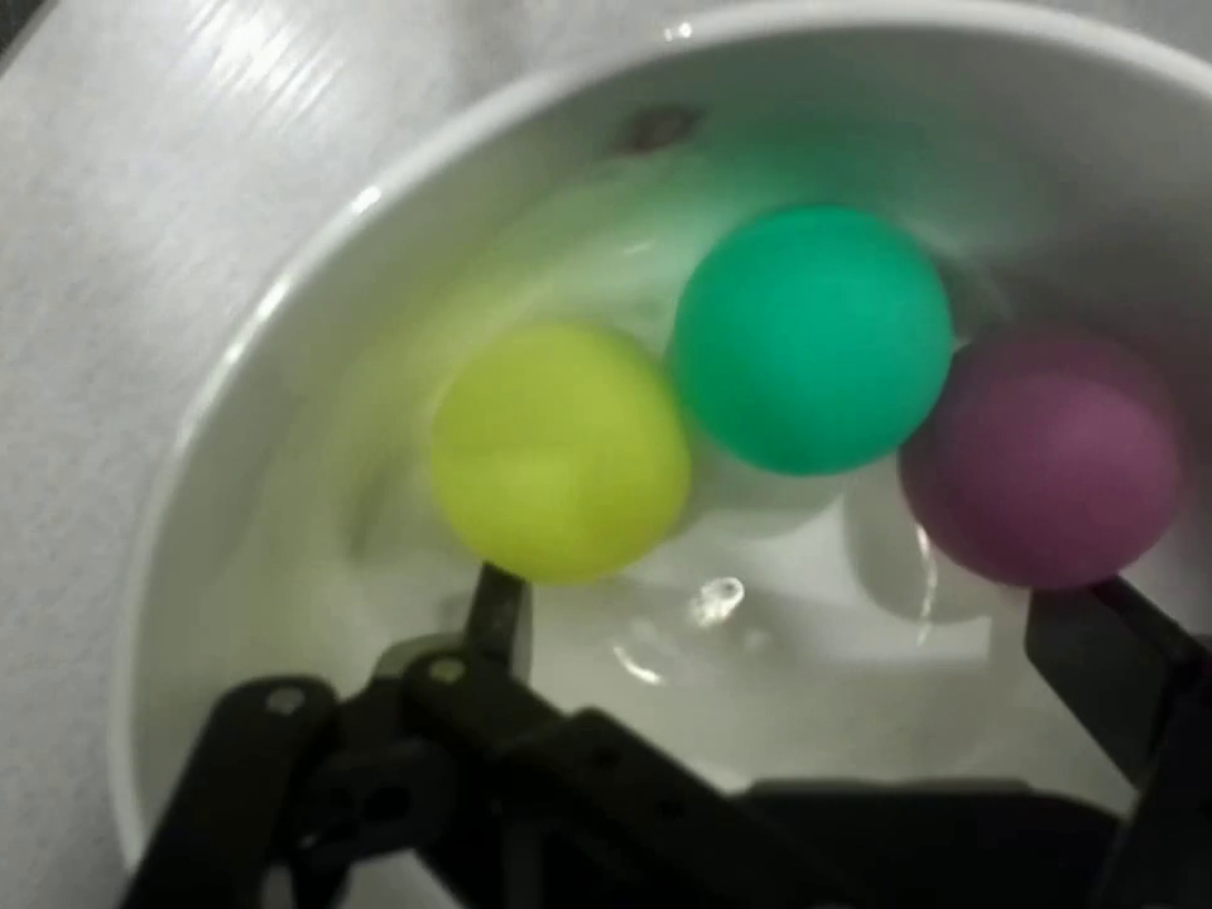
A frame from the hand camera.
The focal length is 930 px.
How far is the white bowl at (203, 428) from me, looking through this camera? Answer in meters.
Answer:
0.106 m.
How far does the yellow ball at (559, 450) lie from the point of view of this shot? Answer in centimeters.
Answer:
13.7 cm.
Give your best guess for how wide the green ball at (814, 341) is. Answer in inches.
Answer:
1.6 in.
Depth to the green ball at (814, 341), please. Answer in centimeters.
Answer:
12.5 cm.
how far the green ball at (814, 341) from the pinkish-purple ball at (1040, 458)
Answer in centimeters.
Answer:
3.8 cm.
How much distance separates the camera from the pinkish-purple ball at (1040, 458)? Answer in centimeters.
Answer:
13.2 cm.
